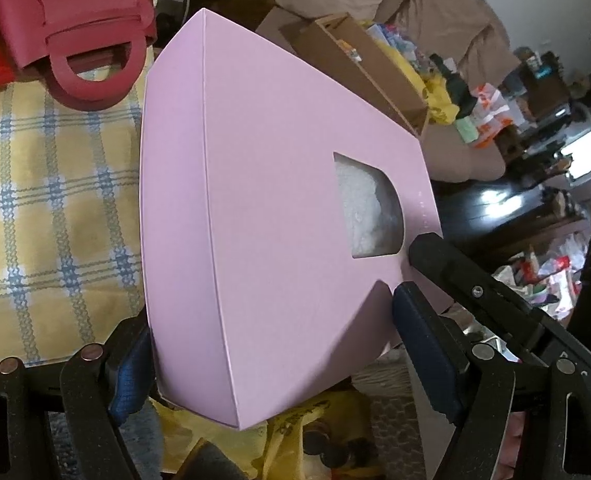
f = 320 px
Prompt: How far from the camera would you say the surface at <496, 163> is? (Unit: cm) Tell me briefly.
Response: 148.1 centimetres, roughly.

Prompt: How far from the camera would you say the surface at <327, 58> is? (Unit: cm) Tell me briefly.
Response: 61.7 centimetres, roughly.

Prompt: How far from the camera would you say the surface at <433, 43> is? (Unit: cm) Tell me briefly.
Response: 105.0 centimetres, roughly.

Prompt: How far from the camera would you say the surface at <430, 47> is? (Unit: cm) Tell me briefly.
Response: 105.9 centimetres, roughly.

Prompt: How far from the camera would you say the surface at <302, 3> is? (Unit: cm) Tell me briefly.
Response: 67.8 centimetres, roughly.

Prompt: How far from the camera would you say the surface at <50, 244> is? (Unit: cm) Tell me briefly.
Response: 12.5 centimetres, roughly.

